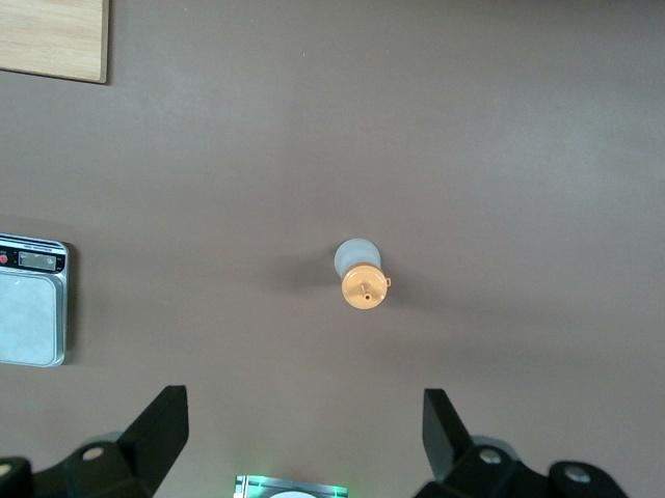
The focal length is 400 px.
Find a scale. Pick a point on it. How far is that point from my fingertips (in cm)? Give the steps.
Where the fingertips would meet: at (308, 396), depth ≈ 16.4 cm
Scale: at (33, 264), depth ≈ 60.3 cm
Ahead = object depth - fingertip depth = 60.3 - 16.4 = 43.9 cm
Right of the fingertips ≈ -44.5 cm
Down from the fingertips ≈ -3.9 cm
Distance = √(ahead² + right² + down²) = √(43.9² + (-44.5)² + (-3.9)²) = 62.6 cm
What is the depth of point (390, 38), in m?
0.567
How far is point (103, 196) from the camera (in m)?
0.606
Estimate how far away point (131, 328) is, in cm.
64.4
